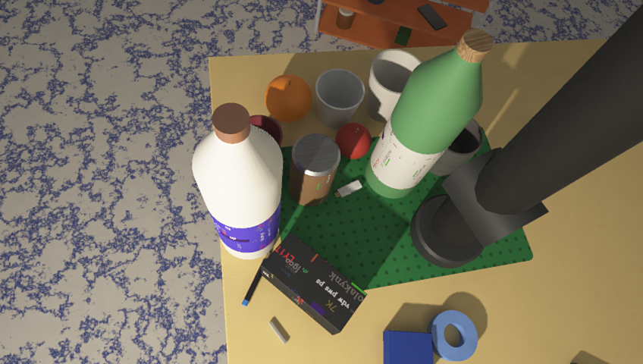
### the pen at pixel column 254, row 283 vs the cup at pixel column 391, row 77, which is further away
The cup.

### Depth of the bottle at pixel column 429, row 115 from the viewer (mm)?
443 millimeters.

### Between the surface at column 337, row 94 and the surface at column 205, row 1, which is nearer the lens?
The surface at column 337, row 94.

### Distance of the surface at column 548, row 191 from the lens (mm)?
371 millimeters.

